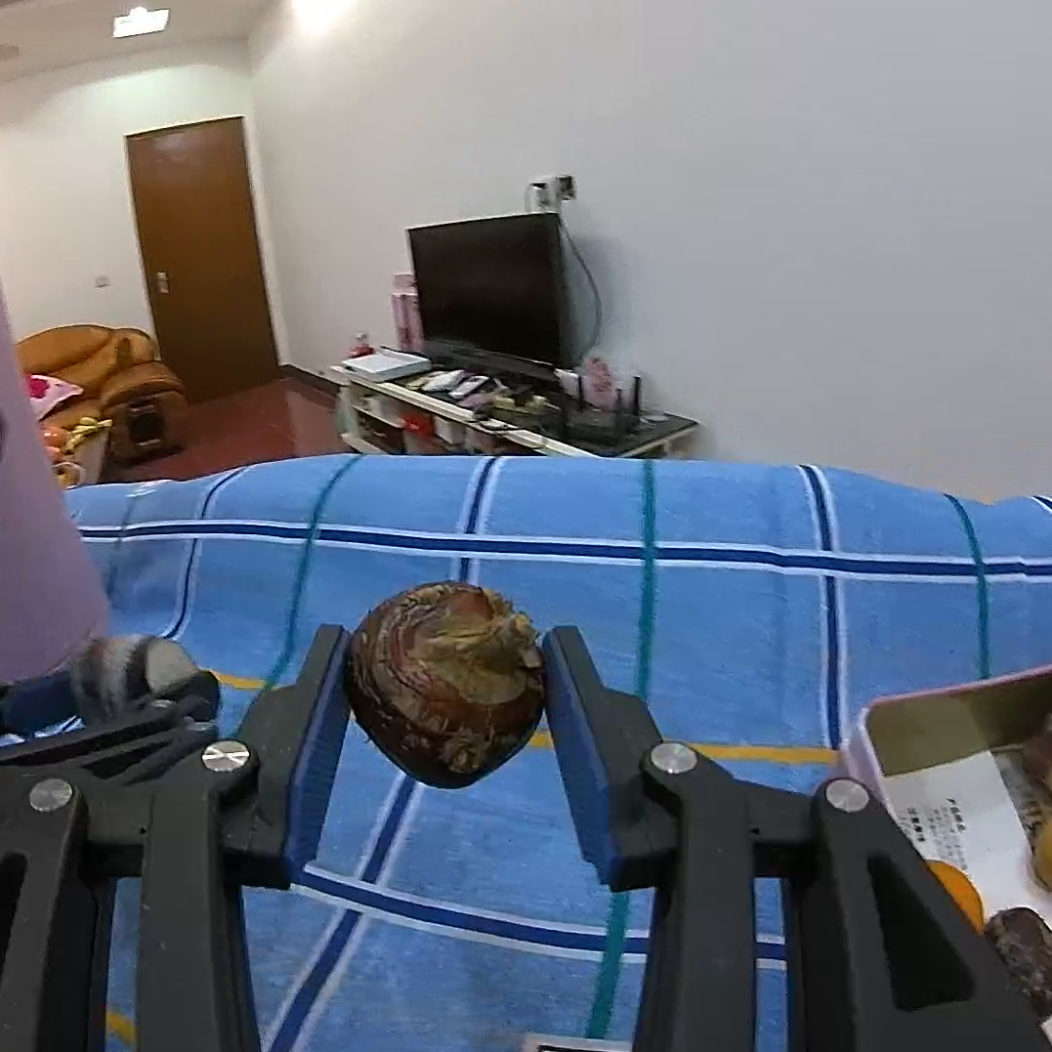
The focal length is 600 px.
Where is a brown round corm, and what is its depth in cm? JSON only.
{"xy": [448, 711], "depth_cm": 10.1}
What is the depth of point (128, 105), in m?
3.247
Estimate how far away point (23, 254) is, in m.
3.205
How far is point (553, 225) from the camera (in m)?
1.504
